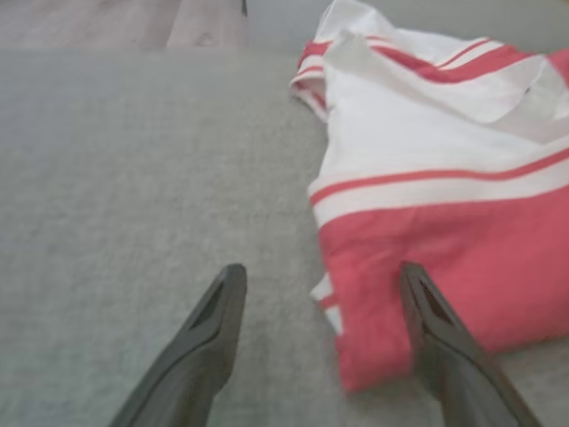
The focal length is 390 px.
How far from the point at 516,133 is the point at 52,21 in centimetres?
170.0

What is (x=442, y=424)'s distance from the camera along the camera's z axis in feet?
0.28

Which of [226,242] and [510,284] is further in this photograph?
[226,242]

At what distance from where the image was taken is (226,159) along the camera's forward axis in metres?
0.17

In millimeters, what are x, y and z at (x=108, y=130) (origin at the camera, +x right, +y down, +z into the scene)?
(-79, -37, 184)

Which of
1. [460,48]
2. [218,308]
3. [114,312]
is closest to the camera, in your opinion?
[218,308]

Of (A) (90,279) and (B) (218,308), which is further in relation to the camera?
(A) (90,279)

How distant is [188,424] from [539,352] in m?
0.10

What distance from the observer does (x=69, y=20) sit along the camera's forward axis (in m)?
1.47

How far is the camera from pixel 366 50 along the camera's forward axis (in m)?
0.19

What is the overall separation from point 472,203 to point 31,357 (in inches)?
5.20

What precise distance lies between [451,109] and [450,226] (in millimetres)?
75

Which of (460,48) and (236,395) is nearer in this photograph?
(236,395)

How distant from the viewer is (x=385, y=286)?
104 millimetres

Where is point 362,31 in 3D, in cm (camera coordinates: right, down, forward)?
(5.1, -11.8, 25.5)

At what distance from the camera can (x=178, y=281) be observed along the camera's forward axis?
4.61 inches

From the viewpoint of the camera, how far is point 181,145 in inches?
6.85

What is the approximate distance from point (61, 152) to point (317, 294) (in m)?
0.13

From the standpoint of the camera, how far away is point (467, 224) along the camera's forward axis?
0.378 feet

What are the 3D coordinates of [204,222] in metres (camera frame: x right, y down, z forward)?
(-0.027, 0.003, 0.136)

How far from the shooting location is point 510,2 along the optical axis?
53.3 cm

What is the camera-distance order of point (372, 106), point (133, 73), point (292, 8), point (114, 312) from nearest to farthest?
point (114, 312) < point (372, 106) < point (133, 73) < point (292, 8)

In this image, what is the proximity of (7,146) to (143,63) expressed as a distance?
0.11 meters
